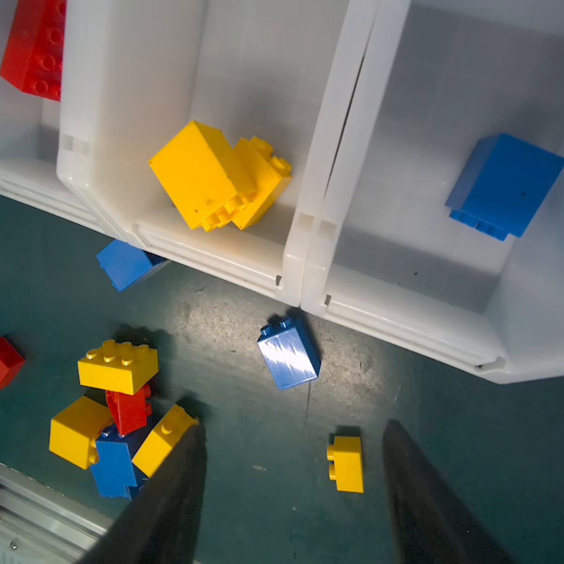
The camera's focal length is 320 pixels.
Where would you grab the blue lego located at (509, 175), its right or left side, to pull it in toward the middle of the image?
Left
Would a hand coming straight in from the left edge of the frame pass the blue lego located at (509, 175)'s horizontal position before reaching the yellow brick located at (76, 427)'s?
No
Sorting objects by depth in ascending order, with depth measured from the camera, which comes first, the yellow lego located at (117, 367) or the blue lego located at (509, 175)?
The blue lego
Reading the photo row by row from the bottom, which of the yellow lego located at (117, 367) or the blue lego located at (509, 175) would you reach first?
The yellow lego
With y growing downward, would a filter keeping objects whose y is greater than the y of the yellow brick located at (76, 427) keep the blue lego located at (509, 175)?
No
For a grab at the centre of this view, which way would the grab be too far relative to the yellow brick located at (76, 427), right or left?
Right
